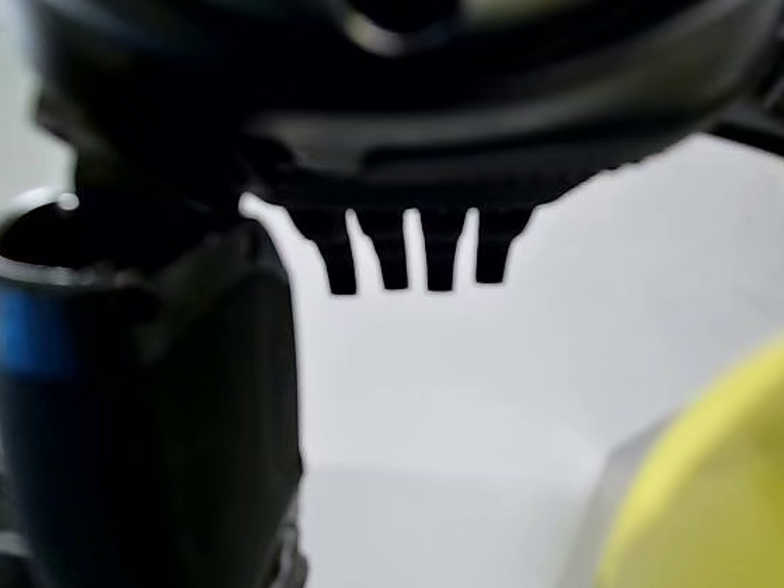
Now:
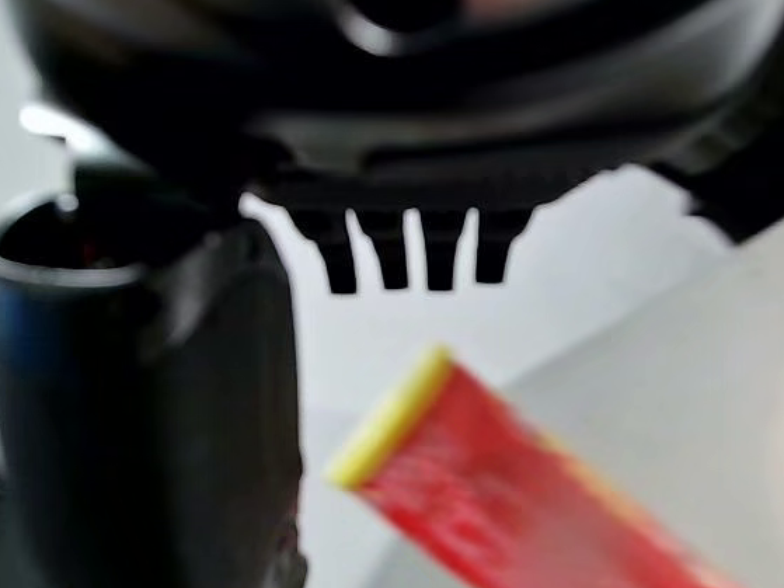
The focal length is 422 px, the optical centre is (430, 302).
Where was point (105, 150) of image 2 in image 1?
moved
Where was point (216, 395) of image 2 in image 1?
on the gripper
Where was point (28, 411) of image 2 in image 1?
on the gripper
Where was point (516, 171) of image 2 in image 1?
on the gripper
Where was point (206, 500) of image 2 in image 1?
on the gripper
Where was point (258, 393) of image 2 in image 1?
on the gripper
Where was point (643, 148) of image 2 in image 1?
on the gripper
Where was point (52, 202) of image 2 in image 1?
on the gripper
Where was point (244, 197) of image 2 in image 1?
on the gripper
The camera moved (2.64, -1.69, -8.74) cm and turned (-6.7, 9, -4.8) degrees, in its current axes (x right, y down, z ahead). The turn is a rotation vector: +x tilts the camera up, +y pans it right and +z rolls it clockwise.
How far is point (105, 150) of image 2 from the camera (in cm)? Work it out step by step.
Same point in image 1: it moved, so can't triangulate
Estimated depth ≈ 5.4 cm
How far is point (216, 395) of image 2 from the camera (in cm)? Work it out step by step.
Same point in image 1: it moves with the camera, so can't triangulate
Estimated depth ≈ 6.0 cm
